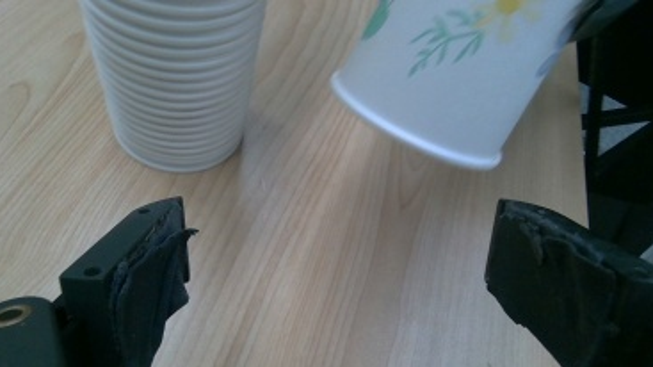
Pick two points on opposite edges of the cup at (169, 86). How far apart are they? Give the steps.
Real size ≈ 6.5 cm
Edge pixels: (102, 86), (249, 86)
Apparent size = 249 - 102 = 147 px
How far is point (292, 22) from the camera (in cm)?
28.7
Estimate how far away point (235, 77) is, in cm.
16.6
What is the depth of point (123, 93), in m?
0.163
